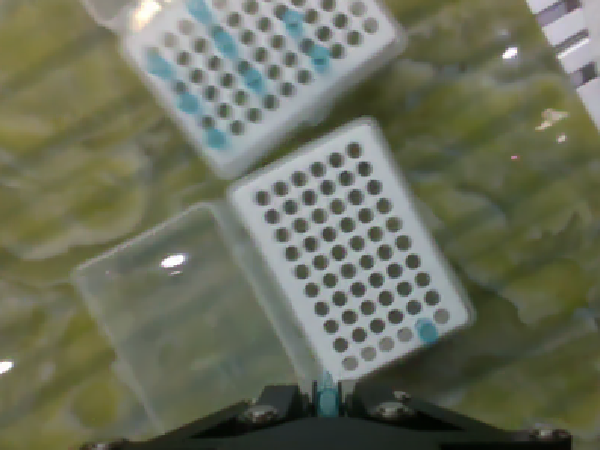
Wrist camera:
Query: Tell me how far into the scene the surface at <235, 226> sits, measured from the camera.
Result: The camera is 16 inches from the surface at <235, 226>.
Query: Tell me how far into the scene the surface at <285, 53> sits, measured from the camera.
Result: The camera is 13 inches from the surface at <285, 53>.
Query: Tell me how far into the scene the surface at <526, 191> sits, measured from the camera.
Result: The camera is 15 inches from the surface at <526, 191>.
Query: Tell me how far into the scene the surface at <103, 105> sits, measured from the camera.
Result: The camera is 16 inches from the surface at <103, 105>.
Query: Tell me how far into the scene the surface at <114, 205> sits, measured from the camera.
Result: The camera is 16 inches from the surface at <114, 205>.
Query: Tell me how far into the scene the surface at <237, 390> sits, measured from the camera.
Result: The camera is 16 inches from the surface at <237, 390>.
